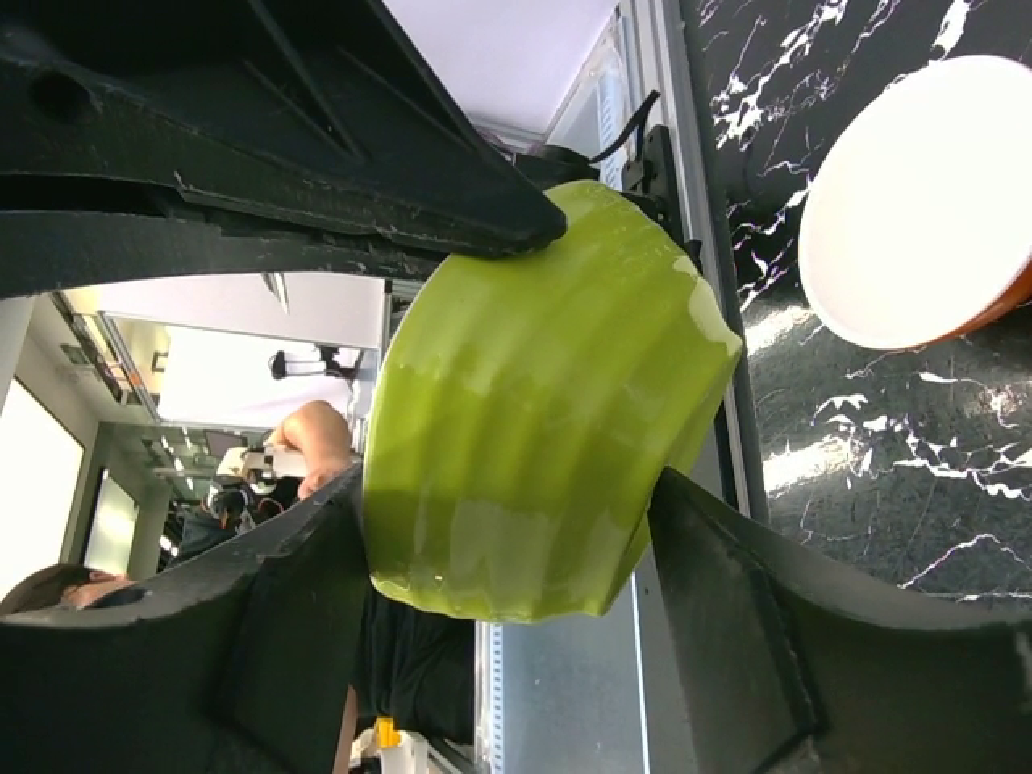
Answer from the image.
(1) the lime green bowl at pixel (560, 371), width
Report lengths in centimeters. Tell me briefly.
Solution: 5.4 cm or so.
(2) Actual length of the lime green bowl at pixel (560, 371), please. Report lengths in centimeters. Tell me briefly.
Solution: Maybe 9.6 cm.
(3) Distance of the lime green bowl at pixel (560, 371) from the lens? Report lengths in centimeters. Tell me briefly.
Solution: It's 10.9 cm away.
